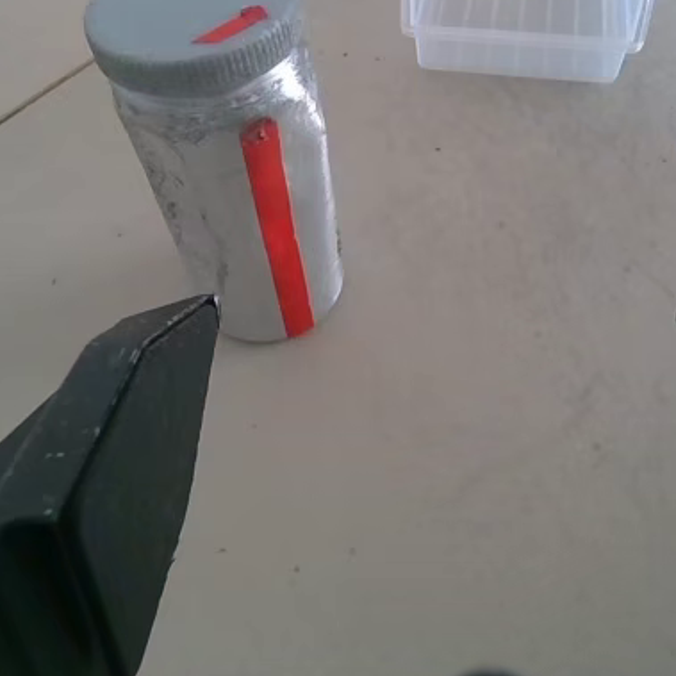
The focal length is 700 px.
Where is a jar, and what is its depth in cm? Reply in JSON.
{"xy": [193, 31], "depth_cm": 15.5}
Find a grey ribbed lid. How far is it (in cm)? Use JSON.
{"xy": [148, 16], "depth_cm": 15.8}
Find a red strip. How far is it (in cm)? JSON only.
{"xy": [261, 138], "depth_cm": 17.0}
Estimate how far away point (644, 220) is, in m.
0.244
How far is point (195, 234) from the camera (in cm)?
18.7
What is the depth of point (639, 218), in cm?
24.5
